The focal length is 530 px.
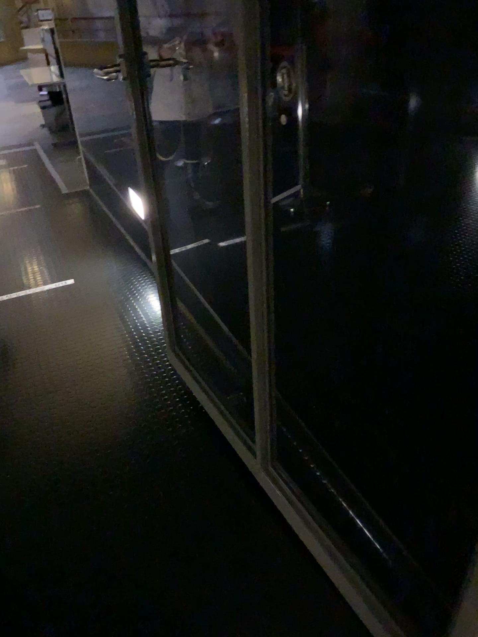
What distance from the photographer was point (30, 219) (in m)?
3.95

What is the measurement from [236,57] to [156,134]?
494mm

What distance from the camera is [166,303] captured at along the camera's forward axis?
1.94 meters

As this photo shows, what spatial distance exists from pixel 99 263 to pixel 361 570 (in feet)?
7.86

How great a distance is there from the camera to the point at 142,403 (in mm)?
1964

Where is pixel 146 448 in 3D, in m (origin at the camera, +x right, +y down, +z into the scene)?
(-0.30, 0.45, 1.76)

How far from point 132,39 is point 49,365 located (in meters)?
1.35

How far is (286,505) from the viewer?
1418 mm

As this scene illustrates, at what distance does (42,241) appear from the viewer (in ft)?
11.6

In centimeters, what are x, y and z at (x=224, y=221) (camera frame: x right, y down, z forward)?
(-3, -21, 126)

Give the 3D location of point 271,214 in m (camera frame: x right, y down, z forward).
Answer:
(0.07, -0.19, 1.05)

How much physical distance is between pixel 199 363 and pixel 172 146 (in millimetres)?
771

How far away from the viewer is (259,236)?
42.7 inches

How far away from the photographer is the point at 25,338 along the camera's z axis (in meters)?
2.45

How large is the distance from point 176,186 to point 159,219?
0.19m

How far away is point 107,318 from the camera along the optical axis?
8.39 feet

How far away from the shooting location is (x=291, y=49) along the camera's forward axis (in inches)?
35.6
